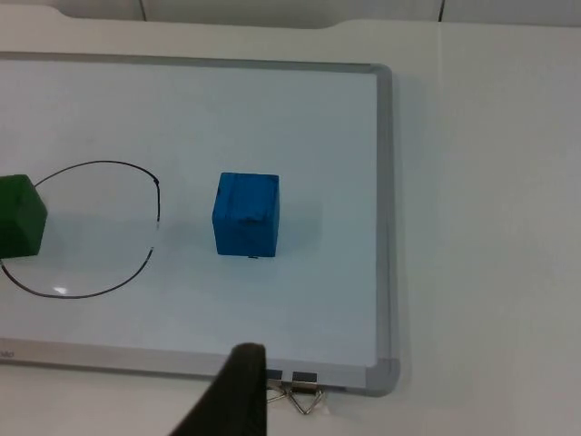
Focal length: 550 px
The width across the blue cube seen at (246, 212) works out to five centimetres.
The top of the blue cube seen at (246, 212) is six centimetres above the table.
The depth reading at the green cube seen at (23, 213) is forty-four centimetres.
